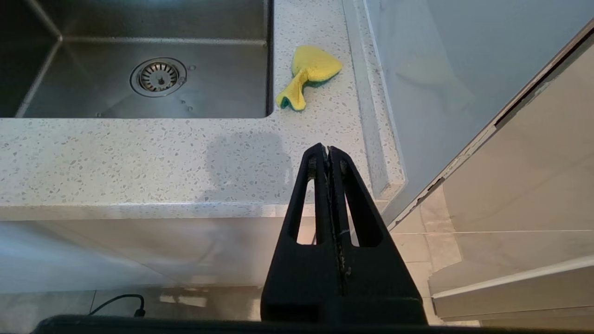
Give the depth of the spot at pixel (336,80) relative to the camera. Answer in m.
0.368

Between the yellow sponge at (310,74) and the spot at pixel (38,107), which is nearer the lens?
yellow sponge at (310,74)

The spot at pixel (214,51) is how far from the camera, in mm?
695

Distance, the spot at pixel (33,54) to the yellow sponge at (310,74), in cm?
62.8

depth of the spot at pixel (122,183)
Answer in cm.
28.9

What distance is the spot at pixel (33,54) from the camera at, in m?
0.606

